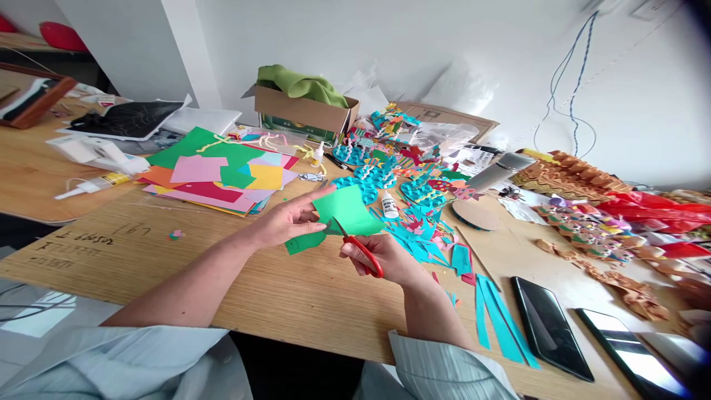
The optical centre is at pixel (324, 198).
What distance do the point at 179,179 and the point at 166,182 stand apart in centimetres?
2.4

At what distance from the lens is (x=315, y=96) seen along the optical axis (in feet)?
1.751

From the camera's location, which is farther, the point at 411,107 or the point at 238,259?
the point at 411,107

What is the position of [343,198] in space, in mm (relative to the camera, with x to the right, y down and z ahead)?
(34, -1, 305)

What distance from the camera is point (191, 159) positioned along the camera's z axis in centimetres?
44.2

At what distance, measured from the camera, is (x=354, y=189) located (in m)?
0.340

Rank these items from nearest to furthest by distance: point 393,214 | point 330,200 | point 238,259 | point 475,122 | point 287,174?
1. point 238,259
2. point 330,200
3. point 393,214
4. point 287,174
5. point 475,122

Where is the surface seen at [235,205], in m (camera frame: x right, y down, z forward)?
(-0.187, 0.018, 0.366)

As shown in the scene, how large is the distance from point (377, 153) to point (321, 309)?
0.491 m

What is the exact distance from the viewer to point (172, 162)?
426 millimetres

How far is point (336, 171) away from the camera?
55.3cm

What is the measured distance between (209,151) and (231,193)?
0.225 metres

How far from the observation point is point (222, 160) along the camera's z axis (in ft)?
1.524

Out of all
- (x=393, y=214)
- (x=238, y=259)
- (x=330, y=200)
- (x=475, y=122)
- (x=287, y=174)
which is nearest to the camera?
(x=238, y=259)

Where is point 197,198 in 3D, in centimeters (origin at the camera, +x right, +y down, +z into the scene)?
(-26.2, -0.2, 35.9)

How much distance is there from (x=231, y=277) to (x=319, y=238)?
5.20 inches

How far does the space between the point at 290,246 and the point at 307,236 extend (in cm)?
3.2

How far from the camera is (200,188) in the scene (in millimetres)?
380

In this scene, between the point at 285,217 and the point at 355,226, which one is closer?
the point at 285,217

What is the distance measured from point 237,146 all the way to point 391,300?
0.625m

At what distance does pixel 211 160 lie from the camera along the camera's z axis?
0.456 metres

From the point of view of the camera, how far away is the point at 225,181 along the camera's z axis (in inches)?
16.22
